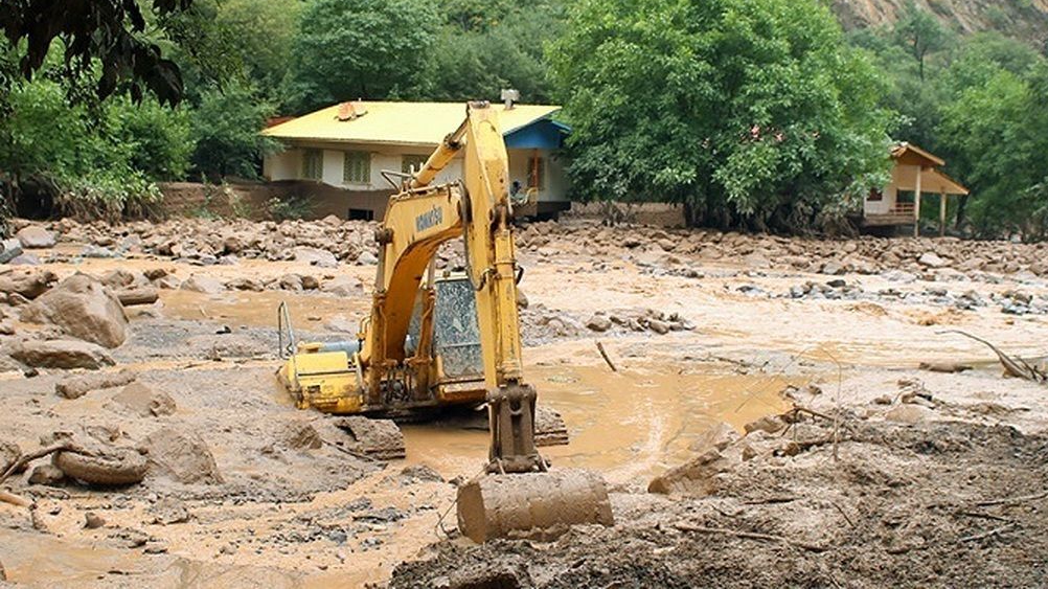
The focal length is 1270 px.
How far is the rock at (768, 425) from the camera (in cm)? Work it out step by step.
Opposite edges: (745, 425), (787, 424)
Physical size ≈ 34.9 cm
Apparent size = √((787 - 745)² + (425 - 424)²) = 42 px
Distance from the camera = focal length × physical size / apparent size = 1270 × 34.9 / 42 = 1055.3 cm
